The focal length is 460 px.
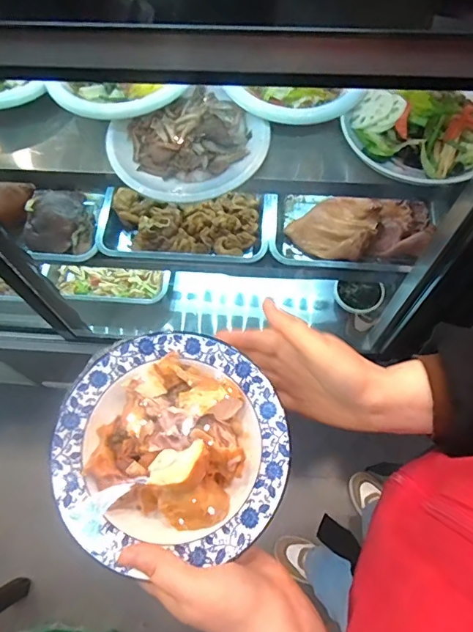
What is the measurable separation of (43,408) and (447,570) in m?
1.238

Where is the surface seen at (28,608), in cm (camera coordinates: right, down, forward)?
(-54.9, 77.1, 120.5)

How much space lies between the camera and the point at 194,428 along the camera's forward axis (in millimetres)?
336

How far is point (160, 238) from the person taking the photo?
0.792 m

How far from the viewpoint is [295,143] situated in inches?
26.30

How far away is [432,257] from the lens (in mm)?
797

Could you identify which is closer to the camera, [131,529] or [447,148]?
[131,529]

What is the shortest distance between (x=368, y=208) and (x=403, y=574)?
65.2 cm

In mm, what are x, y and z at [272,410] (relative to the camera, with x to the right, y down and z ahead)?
(28, 72, 347)

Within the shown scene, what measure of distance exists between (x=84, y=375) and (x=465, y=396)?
281mm

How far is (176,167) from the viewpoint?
0.591 m

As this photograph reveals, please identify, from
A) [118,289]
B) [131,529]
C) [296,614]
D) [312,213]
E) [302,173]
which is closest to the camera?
[296,614]

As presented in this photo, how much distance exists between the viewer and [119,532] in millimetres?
327

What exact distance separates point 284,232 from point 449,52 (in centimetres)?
49.1

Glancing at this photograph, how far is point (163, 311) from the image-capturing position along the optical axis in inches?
42.29

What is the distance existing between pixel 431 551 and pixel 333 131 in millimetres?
560

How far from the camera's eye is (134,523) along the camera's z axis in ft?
1.091

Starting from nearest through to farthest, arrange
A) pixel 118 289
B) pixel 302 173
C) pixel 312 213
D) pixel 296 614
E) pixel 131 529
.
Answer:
pixel 296 614
pixel 131 529
pixel 302 173
pixel 312 213
pixel 118 289

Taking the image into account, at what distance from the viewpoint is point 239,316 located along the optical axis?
1104mm

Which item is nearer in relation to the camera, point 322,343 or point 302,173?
point 322,343

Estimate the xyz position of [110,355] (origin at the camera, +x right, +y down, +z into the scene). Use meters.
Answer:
(-0.100, 0.031, 0.360)

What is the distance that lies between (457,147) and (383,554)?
0.502 meters

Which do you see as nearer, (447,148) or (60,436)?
(60,436)
